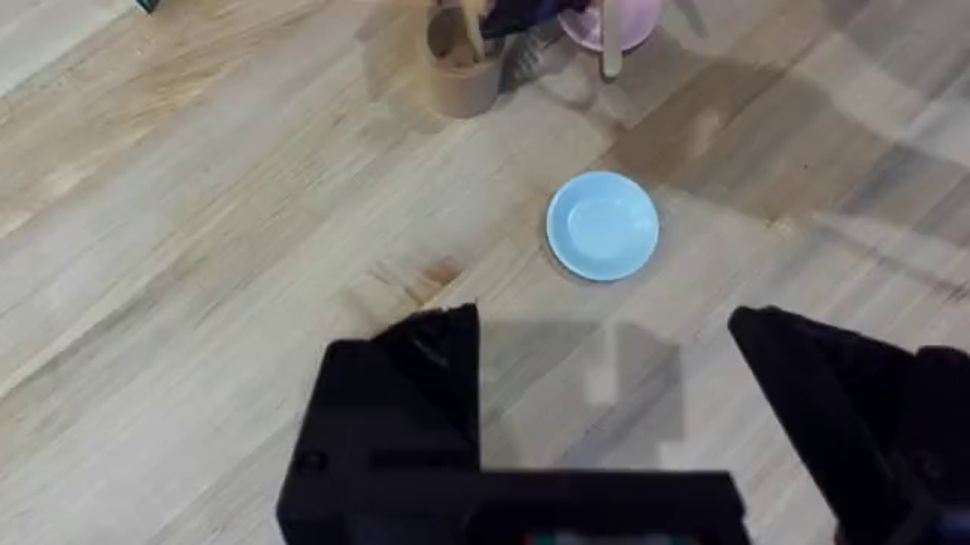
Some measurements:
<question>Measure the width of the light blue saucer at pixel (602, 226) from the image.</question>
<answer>roughly 7.9 centimetres</answer>
